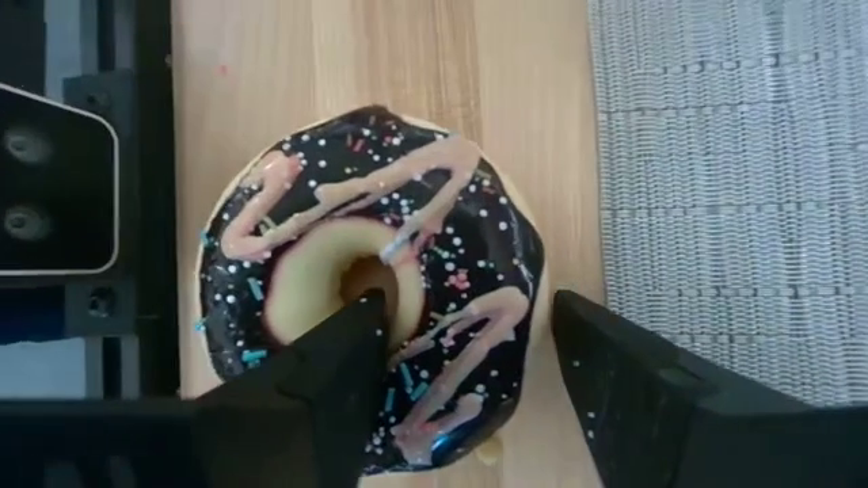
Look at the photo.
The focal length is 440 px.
What translation, sideways and vertical only, points the jaws at the chocolate-sprinkled donut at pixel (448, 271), in centimeters? Answer: left by 0.7 cm, up by 1.8 cm
